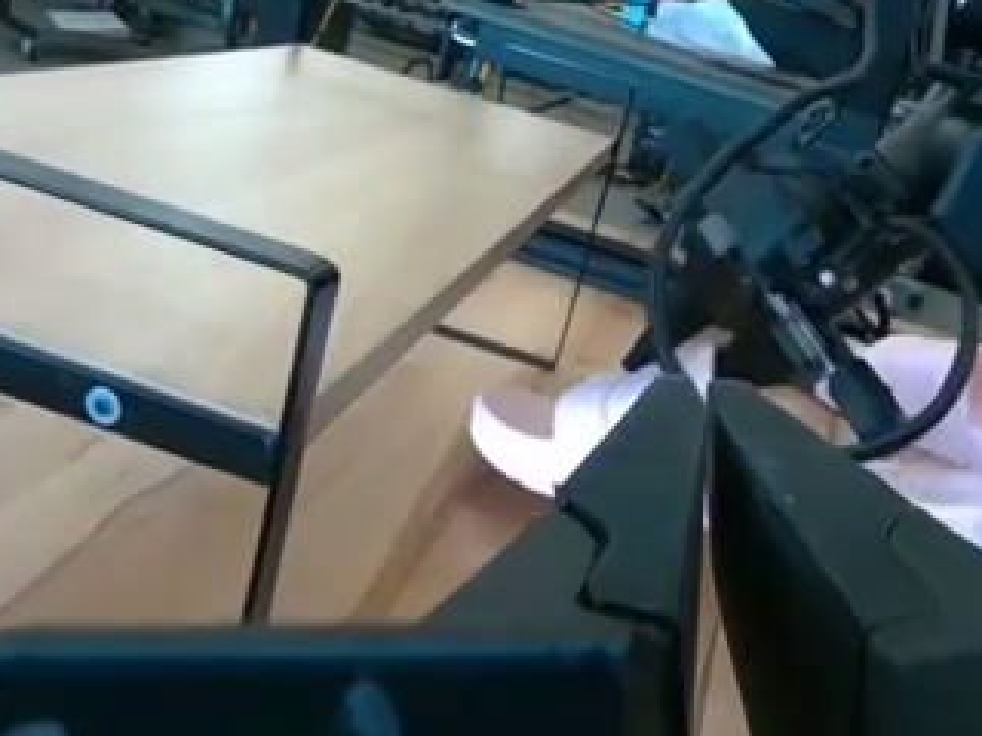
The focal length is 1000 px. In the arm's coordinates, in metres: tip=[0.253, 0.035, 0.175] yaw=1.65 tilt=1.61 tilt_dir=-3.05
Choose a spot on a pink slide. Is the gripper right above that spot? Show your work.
Pink slide: at (532, 430)
Where the gripper would land: below the picture
Error right in the picture ≈ -0.005 m
Error up in the picture ≈ 0.264 m
Picture right, in the arm's axes = (cos(yaw), sin(yaw)) = (cos(1.65), sin(1.65)) = (-0.079, 0.997)
Picture up, in the arm's axes = (-sin(yaw), cos(yaw)) = (-0.997, -0.079)
Move = error right × picture right + error up × picture up = -0.005 × (-0.079, 0.997) + 0.264 × (-0.997, -0.079) = (-0.263, -0.026) m
New position = tip + move = (0.253, 0.035) + (-0.263, -0.026) = (-0.010, 0.009) m
Distance to move = √((-0.263)² + (-0.026)²) = 0.264 m
Lined up (within 0.02 m)? 0.264 ≥ 0.02, so no
